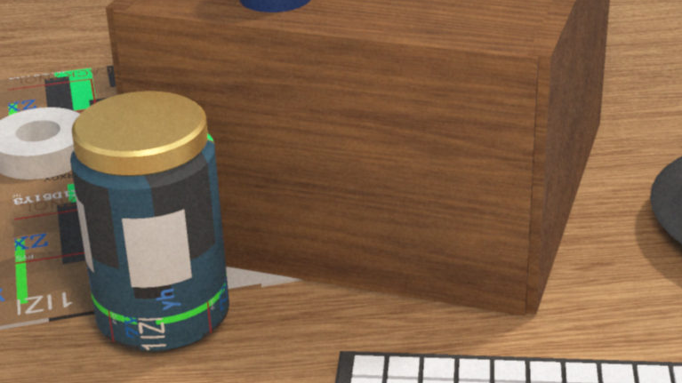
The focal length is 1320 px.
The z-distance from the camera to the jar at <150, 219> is 0.700 meters.
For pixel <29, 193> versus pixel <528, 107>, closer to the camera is pixel <528, 107>.
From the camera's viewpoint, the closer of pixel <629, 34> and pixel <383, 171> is pixel <383, 171>.
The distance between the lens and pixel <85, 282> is 0.814 meters.
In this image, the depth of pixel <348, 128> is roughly 0.742 meters.
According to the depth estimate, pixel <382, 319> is 0.776 meters from the camera.
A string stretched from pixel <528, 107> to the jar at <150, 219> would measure 0.209 meters.
